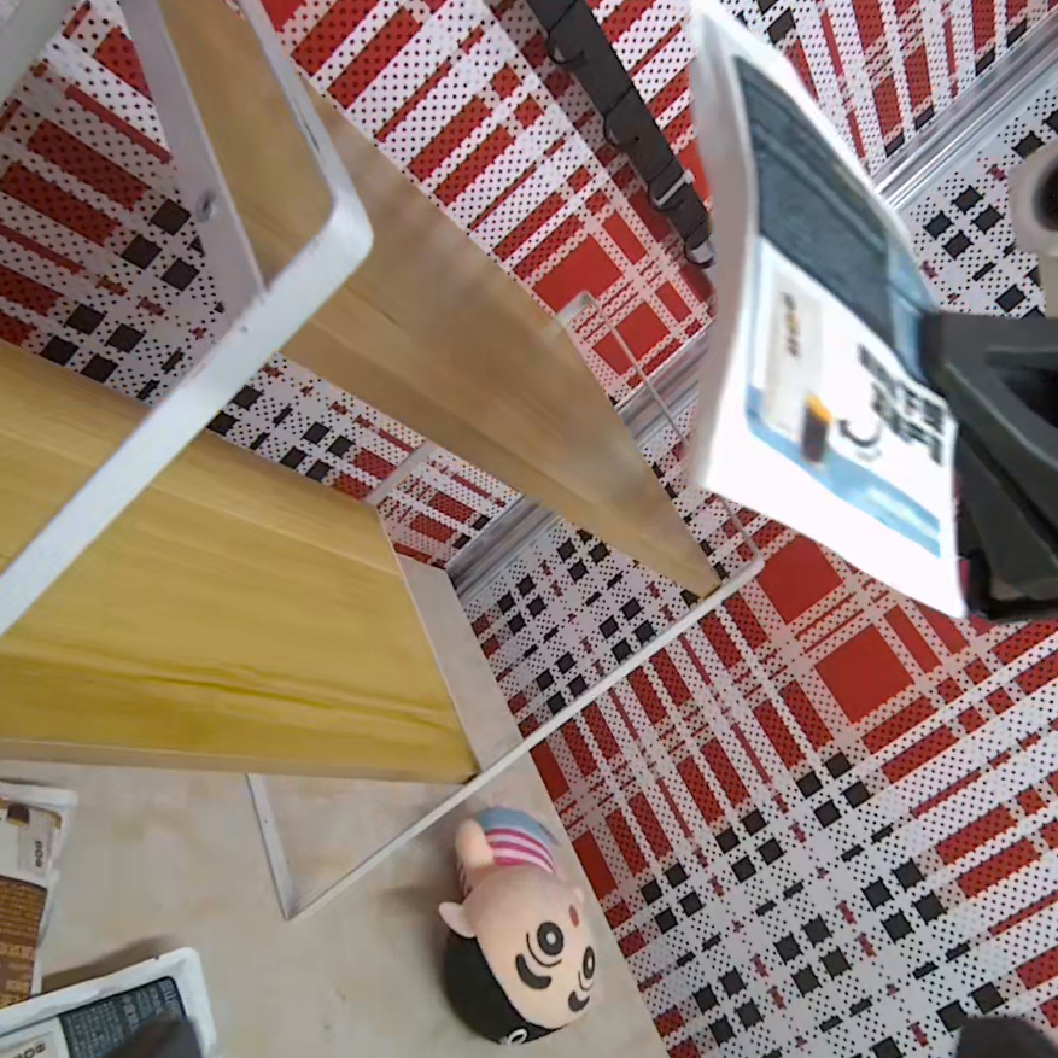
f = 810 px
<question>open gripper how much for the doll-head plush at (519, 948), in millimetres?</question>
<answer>roughly 104 millimetres</answer>
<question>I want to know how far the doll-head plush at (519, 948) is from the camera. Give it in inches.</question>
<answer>About 21.7 inches from the camera.</answer>
